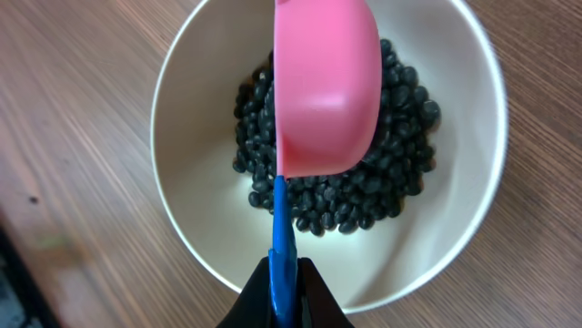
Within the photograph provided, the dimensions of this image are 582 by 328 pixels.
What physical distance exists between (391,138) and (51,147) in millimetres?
406

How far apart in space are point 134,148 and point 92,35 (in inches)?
5.63

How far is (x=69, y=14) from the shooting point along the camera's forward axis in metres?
0.343

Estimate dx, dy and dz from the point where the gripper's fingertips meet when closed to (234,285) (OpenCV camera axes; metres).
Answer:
(-0.027, 0.027, 0.055)

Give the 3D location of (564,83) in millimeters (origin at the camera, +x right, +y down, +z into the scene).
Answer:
(169, -49, 178)

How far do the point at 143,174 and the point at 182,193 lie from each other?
16.2 cm

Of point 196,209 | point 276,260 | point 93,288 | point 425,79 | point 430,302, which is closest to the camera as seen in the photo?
point 276,260

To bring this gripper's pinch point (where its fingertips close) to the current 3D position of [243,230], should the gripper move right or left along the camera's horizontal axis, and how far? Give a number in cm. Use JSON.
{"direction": "left", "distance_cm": 2.8}

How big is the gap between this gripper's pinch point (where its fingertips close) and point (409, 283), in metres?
0.057

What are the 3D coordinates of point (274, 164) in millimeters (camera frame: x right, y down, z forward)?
(-9, 1, 193)

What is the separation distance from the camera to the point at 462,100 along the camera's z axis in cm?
13.1

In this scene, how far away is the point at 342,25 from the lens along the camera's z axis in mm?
101

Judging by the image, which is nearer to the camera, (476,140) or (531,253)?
(476,140)

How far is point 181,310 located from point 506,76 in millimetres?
340

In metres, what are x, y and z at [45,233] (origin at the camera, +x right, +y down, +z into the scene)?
(-0.313, 0.090, 0.376)

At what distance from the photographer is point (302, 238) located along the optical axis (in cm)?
19.3

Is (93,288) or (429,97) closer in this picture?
(429,97)

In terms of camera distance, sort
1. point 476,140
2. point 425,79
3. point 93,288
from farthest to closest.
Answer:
point 93,288 → point 425,79 → point 476,140

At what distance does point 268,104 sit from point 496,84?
0.120 m

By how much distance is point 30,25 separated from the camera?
14.58 inches

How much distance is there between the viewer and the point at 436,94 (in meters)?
0.152

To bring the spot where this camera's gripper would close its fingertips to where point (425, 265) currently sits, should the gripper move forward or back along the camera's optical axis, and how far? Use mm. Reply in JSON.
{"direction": "forward", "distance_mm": 26}

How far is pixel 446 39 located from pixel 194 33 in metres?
0.124

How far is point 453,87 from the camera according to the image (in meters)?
0.135

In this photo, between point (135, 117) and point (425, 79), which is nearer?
point (425, 79)

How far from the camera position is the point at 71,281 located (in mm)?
360

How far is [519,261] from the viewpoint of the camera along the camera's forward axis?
7.46 inches
